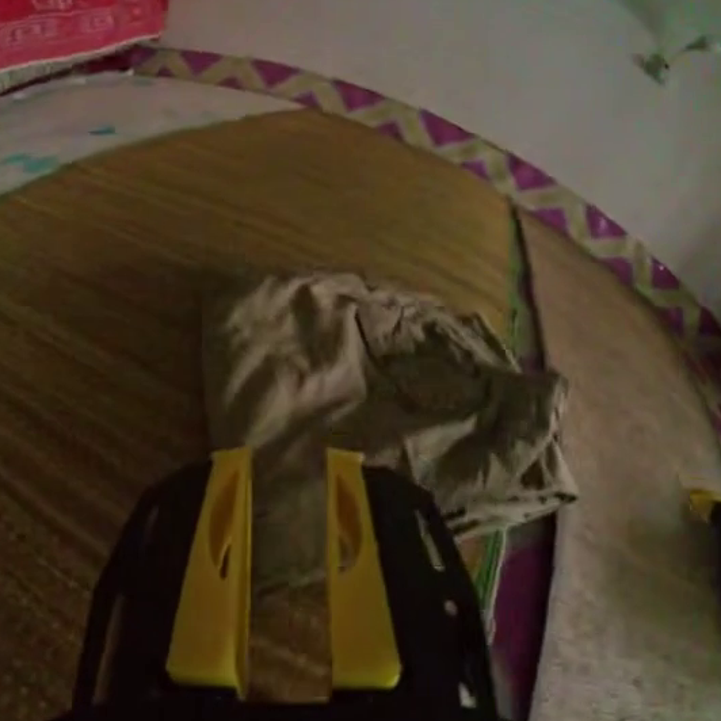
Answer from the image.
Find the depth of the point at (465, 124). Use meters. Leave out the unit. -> 1.48
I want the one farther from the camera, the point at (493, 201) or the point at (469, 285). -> point at (493, 201)
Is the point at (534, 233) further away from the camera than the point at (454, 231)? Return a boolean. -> true
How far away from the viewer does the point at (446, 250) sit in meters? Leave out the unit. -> 0.81
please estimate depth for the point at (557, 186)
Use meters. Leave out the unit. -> 1.53
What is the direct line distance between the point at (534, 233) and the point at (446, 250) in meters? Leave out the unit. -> 0.71
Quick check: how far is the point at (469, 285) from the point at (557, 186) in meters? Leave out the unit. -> 1.21
